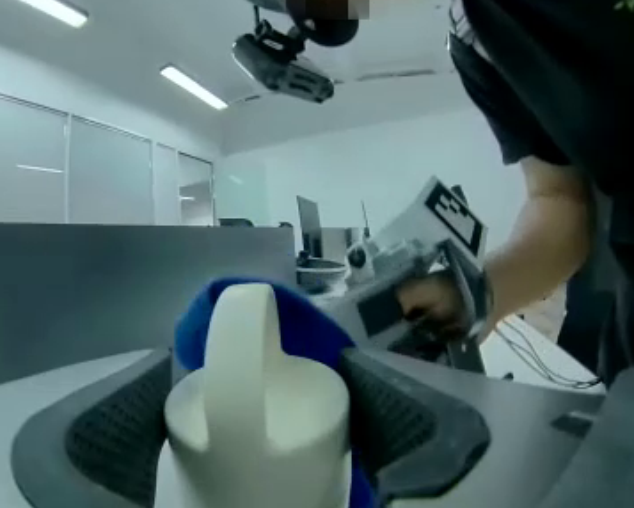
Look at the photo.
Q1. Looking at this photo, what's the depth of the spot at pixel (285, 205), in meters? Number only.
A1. 4.10

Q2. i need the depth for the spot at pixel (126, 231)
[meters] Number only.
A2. 0.24

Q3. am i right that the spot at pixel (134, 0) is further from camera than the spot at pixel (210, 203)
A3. no

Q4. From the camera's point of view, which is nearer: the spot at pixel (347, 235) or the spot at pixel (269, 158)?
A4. spot at pixel (347, 235)

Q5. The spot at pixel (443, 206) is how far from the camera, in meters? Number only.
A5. 0.20

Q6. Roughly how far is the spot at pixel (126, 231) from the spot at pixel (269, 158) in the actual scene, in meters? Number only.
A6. 4.18

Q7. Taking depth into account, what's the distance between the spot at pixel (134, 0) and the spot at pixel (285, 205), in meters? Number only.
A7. 3.34

